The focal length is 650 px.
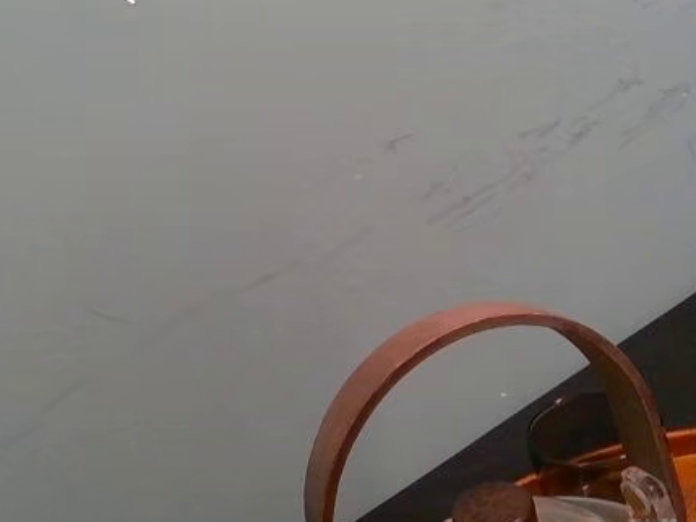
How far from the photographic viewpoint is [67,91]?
13.05 inches

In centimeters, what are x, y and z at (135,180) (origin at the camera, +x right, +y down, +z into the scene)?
(-11.7, -4.4, 34.8)

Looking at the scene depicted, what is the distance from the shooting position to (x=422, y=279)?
1.365 feet

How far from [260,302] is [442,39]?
19.8cm

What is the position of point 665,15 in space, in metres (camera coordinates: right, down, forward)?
(0.222, -0.172, 0.472)

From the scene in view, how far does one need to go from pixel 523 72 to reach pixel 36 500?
0.39 meters

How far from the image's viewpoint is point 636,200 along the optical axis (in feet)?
1.56

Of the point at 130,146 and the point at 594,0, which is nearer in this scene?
the point at 130,146

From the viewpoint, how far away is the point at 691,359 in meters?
0.40

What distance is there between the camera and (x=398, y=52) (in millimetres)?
398

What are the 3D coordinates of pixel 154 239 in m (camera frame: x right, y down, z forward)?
(-0.108, -0.012, 0.353)

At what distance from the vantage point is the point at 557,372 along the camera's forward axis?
44.2 centimetres

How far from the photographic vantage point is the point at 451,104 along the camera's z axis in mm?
416

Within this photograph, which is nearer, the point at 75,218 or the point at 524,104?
the point at 75,218

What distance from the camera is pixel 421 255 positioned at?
1.361ft

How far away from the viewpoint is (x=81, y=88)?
0.33 meters

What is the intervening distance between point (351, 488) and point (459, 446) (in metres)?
0.08

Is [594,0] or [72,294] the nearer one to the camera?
[72,294]

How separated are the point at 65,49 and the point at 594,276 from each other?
369 mm

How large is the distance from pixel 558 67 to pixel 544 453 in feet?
0.86
